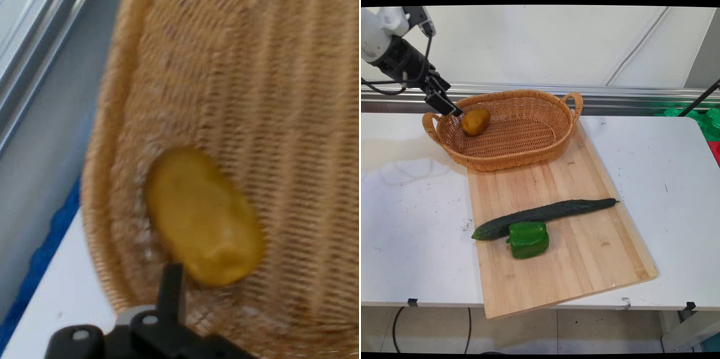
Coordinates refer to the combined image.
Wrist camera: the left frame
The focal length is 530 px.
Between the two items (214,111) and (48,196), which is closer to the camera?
(214,111)

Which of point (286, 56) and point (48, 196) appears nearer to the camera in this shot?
point (286, 56)

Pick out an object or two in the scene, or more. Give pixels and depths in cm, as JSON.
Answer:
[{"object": "potato", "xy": [203, 214], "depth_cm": 31.8}, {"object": "basket", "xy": [342, 131], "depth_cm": 36.6}]

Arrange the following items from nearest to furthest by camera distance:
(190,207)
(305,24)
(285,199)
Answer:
(190,207) → (285,199) → (305,24)

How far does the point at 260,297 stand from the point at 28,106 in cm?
29.4

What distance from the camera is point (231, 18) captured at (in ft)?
1.331

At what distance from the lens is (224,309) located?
0.344 m

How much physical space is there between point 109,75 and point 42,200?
1.103 ft

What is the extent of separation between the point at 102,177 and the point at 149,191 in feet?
0.101

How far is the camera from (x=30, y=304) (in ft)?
1.295

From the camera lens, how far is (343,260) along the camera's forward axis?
340mm

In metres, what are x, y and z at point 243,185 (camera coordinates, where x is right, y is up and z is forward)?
(0.044, -0.004, 0.368)

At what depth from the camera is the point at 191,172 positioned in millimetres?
329

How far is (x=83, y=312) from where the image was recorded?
1.245ft

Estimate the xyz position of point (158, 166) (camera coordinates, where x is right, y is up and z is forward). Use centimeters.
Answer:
(-1.3, 0.8, 33.8)

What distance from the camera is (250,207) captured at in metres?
0.320

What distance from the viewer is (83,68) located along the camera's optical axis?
1.937 ft

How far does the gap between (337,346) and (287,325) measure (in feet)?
0.104
